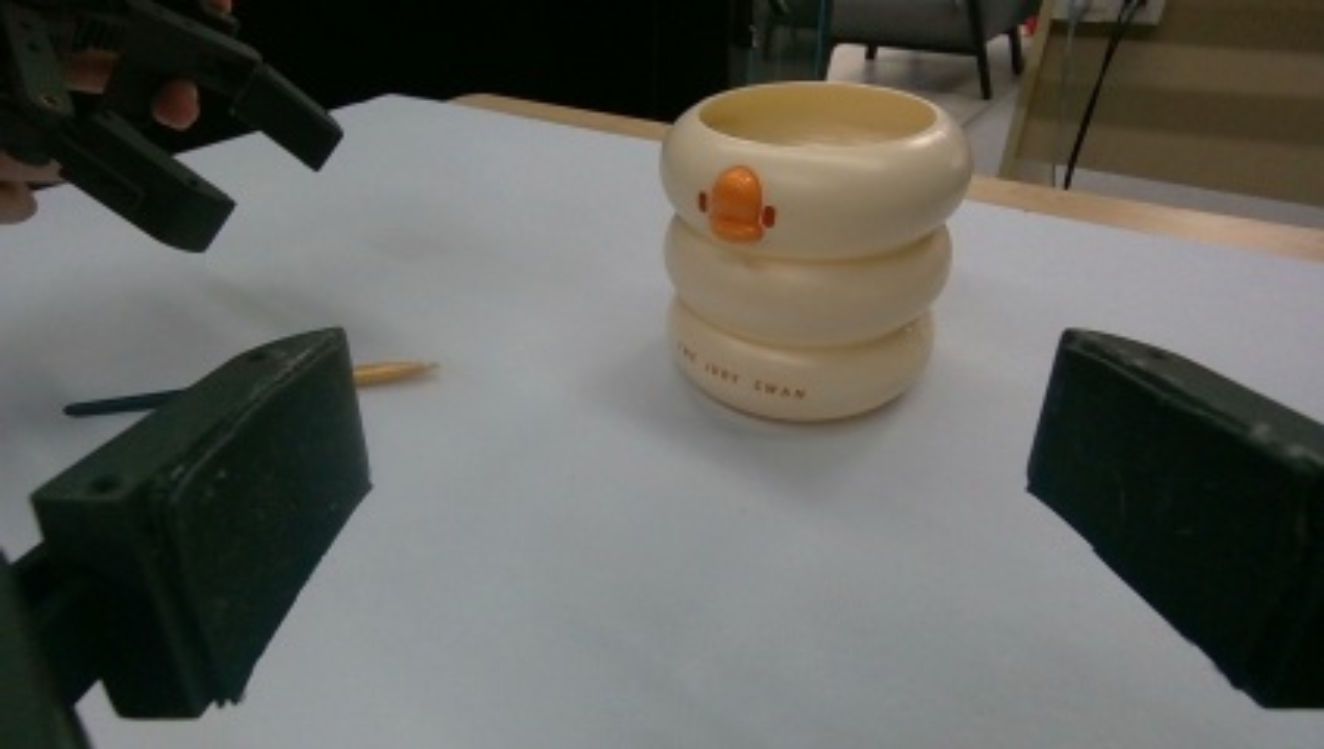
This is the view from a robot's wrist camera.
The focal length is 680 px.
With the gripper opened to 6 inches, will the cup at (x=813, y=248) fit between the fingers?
yes
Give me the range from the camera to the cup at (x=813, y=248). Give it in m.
approximately 0.20 meters
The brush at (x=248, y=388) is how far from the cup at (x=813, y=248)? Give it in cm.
approximately 17 centimeters
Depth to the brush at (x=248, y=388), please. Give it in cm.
approximately 7 centimeters
